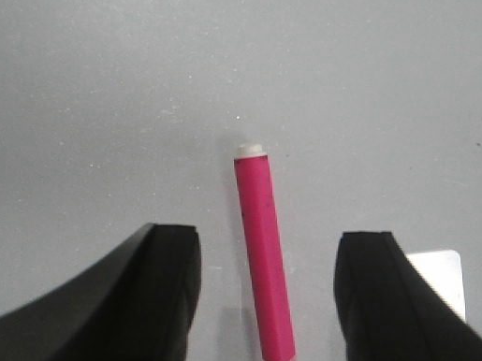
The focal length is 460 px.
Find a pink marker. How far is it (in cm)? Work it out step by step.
Pixel: (253, 175)
Edge pixels: (251, 275), (283, 270)
Apparent size = √((283 − 251)² + (275 − 270)²) = 32 px
True size ≈ 1.4 cm
Distance = focal length × true size / apparent size = 460 × 1.4 / 32 = 20.1 cm
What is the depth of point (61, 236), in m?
0.210
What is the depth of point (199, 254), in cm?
11.4
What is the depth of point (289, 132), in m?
0.221
